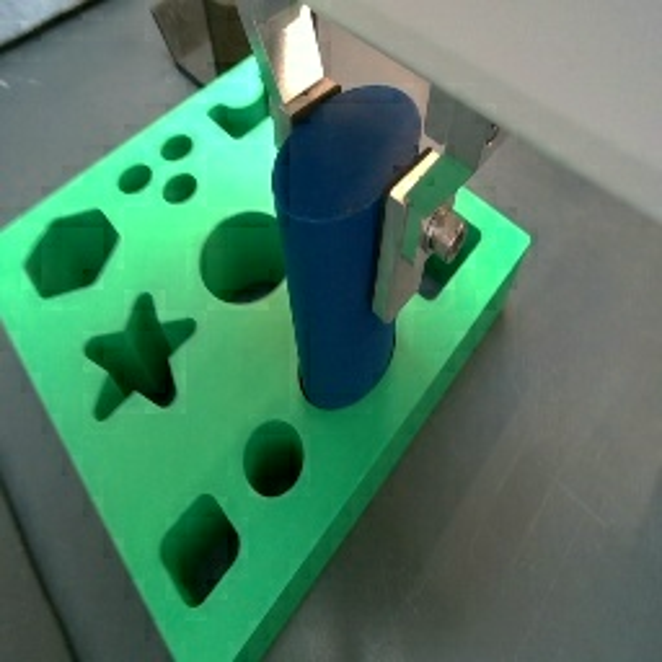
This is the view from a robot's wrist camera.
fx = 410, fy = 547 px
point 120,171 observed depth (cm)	25.9
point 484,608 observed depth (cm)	19.3
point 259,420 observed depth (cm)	18.4
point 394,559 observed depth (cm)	20.3
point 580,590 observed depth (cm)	19.5
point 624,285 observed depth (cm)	27.2
